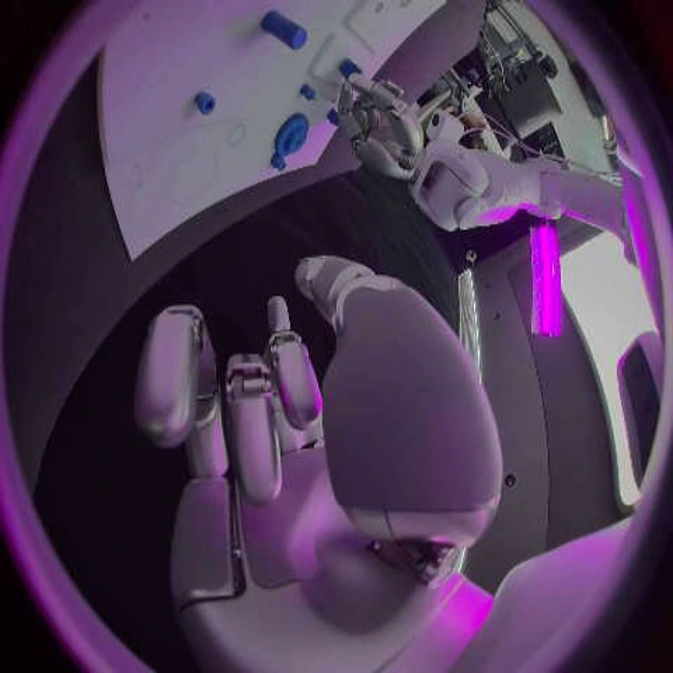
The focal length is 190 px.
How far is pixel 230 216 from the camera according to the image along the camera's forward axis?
10.99 inches

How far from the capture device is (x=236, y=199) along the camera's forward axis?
261 millimetres

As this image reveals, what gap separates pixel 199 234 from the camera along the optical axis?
24.1cm

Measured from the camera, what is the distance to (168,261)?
207mm

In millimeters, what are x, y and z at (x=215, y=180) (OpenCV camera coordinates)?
(-144, -155, 178)

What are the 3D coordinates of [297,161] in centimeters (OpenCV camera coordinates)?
(-6.5, -27.3, 30.7)

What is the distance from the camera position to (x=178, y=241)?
206 millimetres

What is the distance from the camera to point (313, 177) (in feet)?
1.456

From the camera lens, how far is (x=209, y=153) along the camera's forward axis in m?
0.140

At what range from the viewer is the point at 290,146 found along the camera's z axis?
8.64 inches

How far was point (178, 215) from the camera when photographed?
164 mm

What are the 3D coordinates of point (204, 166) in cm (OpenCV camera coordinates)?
(-13.9, -14.9, 14.7)
